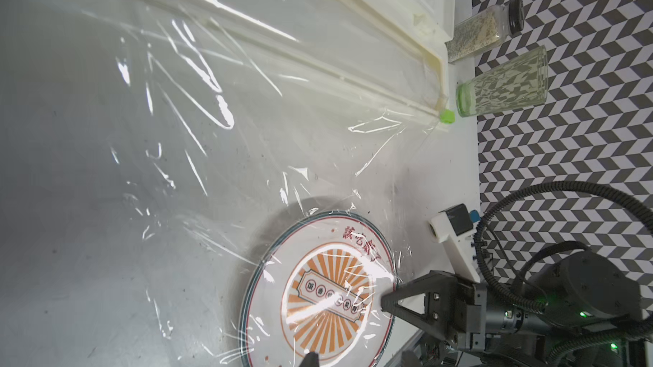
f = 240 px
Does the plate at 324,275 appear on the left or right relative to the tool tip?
left
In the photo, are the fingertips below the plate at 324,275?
yes
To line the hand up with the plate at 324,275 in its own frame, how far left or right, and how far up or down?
left: 0.5 in, then down: 3.2 in
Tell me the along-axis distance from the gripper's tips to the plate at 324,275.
5.3 in
